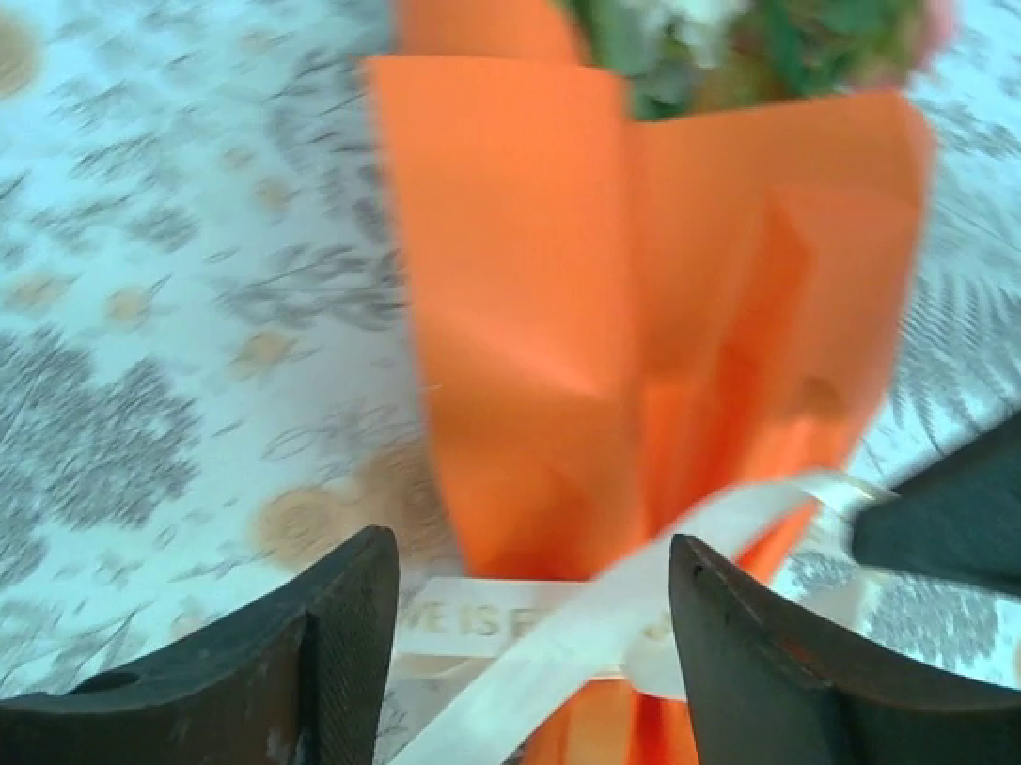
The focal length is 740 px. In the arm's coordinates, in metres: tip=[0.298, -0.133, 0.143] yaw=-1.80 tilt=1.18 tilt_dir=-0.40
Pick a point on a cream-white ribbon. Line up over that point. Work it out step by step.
Cream-white ribbon: at (551, 638)
Spot straight below the gripper: (428, 585)
Gap right in the picture ≈ 0.032 m
Gap up in the picture ≈ -0.016 m
Picture right, in the arm's axes = (cos(yaw), sin(yaw)) = (cos(-1.80), sin(-1.80)) = (-0.227, -0.974)
Picture up, in the arm's axes = (-sin(yaw), cos(yaw)) = (0.974, -0.227)
Move = gap right × picture right + gap up × picture up = 0.032 × (-0.227, -0.974) + (-0.016) × (0.974, -0.227) = (-0.023, -0.028) m
Target = tip + move = (0.298, -0.133) + (-0.023, -0.028) = (0.275, -0.161) m
Length of the move = √((-0.023)² + (-0.028)²) = 0.036 m
Lined up before the move (within 0.02 m)? 0.036 ≥ 0.02, so no
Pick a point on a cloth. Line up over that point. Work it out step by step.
Cloth: at (175, 403)
Spot straight below the gripper: (428, 585)
Gap right in the picture ≈ -0.083 m
Gap up in the picture ≈ 0.064 m
Picture right, in the arm's axes = (cos(yaw), sin(yaw)) = (cos(-1.80), sin(-1.80)) = (-0.227, -0.974)
Picture up, in the arm's axes = (-sin(yaw), cos(yaw)) = (0.974, -0.227)
Move = gap right × picture right + gap up × picture up = -0.083 × (-0.227, -0.974) + 0.064 × (0.974, -0.227) = (0.081, 0.066) m
Target = tip + move = (0.298, -0.133) + (0.081, 0.066) = (0.379, -0.067) m
Length of the move = √(0.081² + 0.066²) = 0.104 m
Lined up before the move (within 0.02 m)? 0.104 ≥ 0.02, so no
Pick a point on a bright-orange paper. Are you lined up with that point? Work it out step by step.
Bright-orange paper: at (655, 305)
Spot straight below the gripper: (428, 585)
Gap right in the picture ≈ 0.090 m
Gap up in the picture ≈ 0.115 m
Picture right, in the arm's axes = (cos(yaw), sin(yaw)) = (cos(-1.80), sin(-1.80)) = (-0.227, -0.974)
Picture up, in the arm's axes = (-sin(yaw), cos(yaw)) = (0.974, -0.227)
Move = gap right × picture right + gap up × picture up = 0.090 × (-0.227, -0.974) + 0.115 × (0.974, -0.227) = (0.092, -0.114) m
Target = tip + move = (0.298, -0.133) + (0.092, -0.114) = (0.390, -0.247) m
Length of the move = √(0.092² + (-0.114)²) = 0.146 m
Lined up (within 0.02 m)? 0.146 ≥ 0.02, so no
